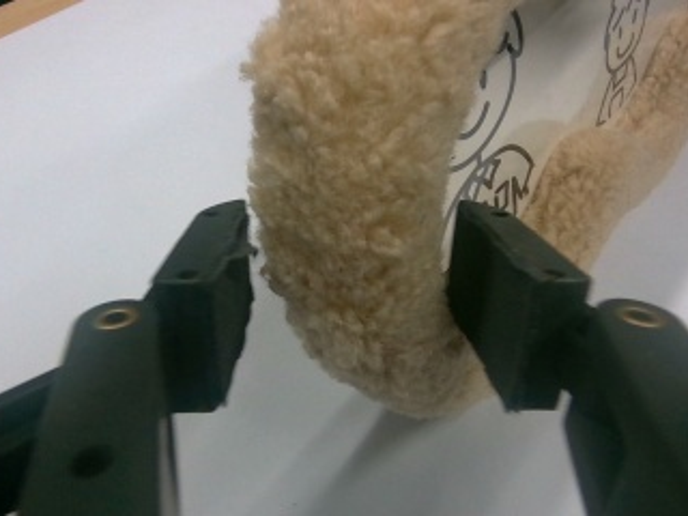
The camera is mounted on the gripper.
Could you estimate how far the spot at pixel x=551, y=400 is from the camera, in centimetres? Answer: 8.2cm
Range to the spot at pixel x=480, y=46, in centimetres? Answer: 7.2cm
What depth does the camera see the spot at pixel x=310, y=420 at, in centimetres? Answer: 13.5cm
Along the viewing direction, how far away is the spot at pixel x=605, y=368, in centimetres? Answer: 6.9cm
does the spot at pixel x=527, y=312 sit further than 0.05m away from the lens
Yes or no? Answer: yes
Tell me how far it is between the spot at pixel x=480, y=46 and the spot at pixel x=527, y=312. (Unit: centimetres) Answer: 4.2cm
